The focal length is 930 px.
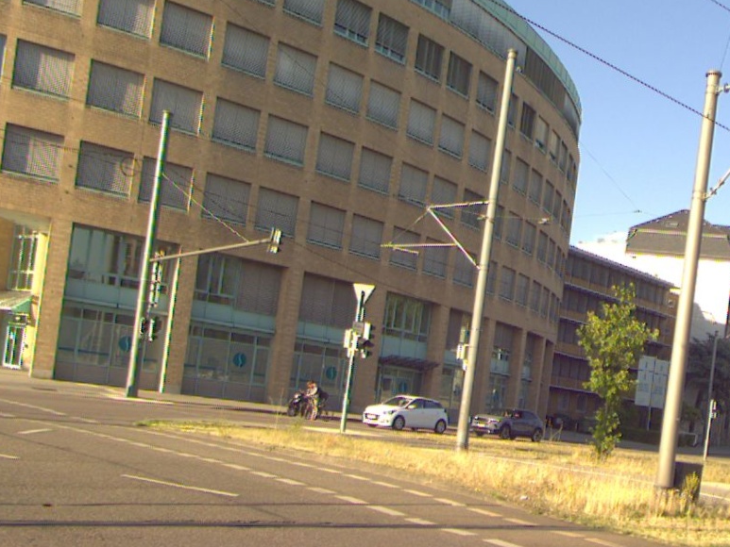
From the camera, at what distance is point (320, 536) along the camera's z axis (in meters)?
9.10

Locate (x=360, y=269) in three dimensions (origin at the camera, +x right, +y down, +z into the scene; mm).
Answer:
(-149, -156, 51452)

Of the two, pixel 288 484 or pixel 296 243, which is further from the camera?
pixel 296 243

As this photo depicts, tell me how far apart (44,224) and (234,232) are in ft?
27.6

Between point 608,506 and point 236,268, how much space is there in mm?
35944

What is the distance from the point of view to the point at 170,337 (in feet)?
150

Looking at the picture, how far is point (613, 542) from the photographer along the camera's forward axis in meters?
10.9

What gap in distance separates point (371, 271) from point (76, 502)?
140 ft

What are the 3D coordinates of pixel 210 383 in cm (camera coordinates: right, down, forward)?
(-744, 530, 4736)

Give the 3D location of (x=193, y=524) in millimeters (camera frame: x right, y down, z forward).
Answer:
(-1621, 2313, 9068)

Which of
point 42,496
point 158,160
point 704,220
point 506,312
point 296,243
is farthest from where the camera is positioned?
point 506,312

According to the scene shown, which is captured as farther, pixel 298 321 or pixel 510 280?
pixel 510 280

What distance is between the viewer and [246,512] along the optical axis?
10.1 meters

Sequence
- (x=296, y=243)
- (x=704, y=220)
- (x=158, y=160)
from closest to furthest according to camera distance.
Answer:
(x=704, y=220) < (x=158, y=160) < (x=296, y=243)

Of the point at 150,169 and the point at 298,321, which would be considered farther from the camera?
the point at 298,321

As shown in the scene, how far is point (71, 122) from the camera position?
44.7 meters

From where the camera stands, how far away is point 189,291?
46.3 metres

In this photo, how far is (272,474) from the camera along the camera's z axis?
1365 cm

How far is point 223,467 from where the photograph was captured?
1388cm

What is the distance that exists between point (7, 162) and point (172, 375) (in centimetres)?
1106

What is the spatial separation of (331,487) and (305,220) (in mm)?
36929

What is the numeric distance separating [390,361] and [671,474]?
37985 millimetres

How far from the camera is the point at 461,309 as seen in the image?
57.3 metres
